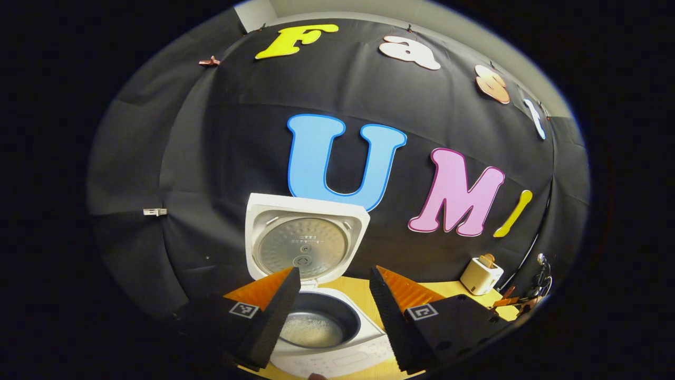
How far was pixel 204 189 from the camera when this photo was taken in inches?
19.19

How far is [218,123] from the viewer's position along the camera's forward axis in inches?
17.34

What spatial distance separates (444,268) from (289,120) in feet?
2.79

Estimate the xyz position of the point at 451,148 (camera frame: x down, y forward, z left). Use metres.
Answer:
(-0.158, 0.410, -0.348)

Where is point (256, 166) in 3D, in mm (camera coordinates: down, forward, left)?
(-99, 477, 253)

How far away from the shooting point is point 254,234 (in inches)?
10.42

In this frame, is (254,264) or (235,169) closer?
(254,264)

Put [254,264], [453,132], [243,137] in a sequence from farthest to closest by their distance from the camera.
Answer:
[243,137] → [453,132] → [254,264]

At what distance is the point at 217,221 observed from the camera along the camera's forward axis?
20.81 inches

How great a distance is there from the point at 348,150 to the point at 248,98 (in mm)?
404

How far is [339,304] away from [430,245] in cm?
39.3

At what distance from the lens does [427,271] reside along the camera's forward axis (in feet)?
1.85

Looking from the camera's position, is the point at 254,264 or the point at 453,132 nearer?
the point at 254,264

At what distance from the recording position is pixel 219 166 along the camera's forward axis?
481mm

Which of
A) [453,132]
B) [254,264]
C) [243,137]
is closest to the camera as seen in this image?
[254,264]

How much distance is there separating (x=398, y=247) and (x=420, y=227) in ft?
0.36

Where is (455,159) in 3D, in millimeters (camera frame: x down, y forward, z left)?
(-123, 414, -364)

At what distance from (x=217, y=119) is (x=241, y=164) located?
23.4 centimetres

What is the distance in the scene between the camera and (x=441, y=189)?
444mm

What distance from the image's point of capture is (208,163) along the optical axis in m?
0.47

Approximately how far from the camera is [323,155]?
45.2 cm

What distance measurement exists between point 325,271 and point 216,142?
23.24 inches
